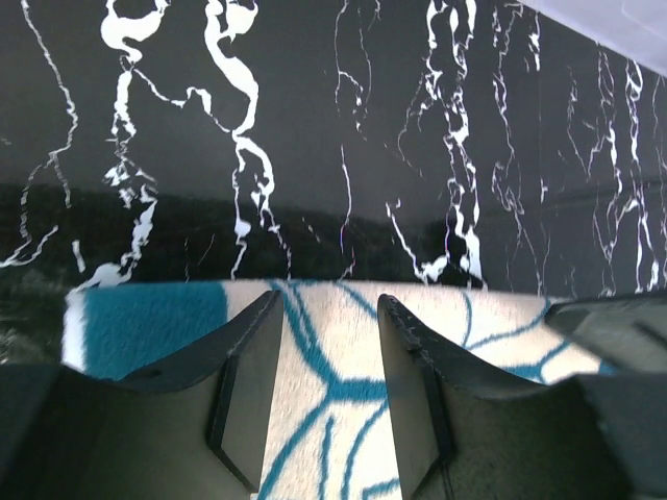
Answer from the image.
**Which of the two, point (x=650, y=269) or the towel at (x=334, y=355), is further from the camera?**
Given point (x=650, y=269) and the towel at (x=334, y=355), the farther one from the lens is point (x=650, y=269).

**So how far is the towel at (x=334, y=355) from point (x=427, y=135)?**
Between the towel at (x=334, y=355) and point (x=427, y=135), the distance is 13.7 centimeters.

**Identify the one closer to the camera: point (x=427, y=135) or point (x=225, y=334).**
Between point (x=427, y=135) and point (x=225, y=334), the lens is nearest to point (x=225, y=334).

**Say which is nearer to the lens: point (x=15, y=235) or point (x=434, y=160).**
Point (x=15, y=235) and point (x=434, y=160) differ in depth, and the closer of them is point (x=15, y=235).

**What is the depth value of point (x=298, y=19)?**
The scene depth at point (x=298, y=19) is 20.0 centimeters.

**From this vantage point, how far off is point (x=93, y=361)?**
Point (x=93, y=361) has a depth from the camera of 13.7 centimeters.

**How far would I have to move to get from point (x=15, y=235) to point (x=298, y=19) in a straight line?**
distance from point (x=15, y=235) to point (x=298, y=19) is roughly 15.6 centimeters

